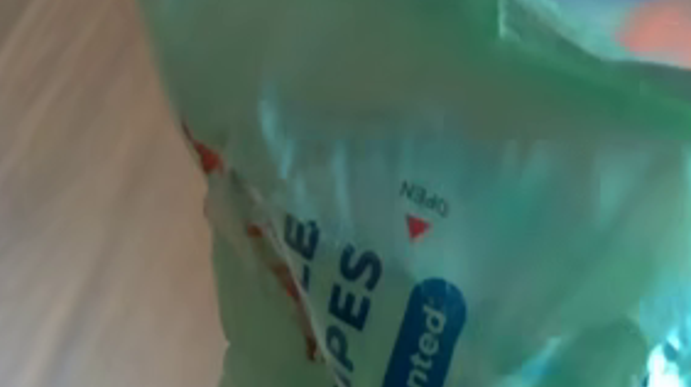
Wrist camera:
Q: Depth of the spot at 89,30 from the viewer?
A: 26.2 cm
Q: Which is farther from the spot the photo was taken from, the spot at 23,123 or the spot at 444,155?
A: the spot at 23,123
Q: Which one is less deep in the scene, the spot at 111,42 or the spot at 390,131?
A: the spot at 390,131
Q: Which is farther out, the spot at 454,358 or the spot at 69,229?
A: the spot at 69,229
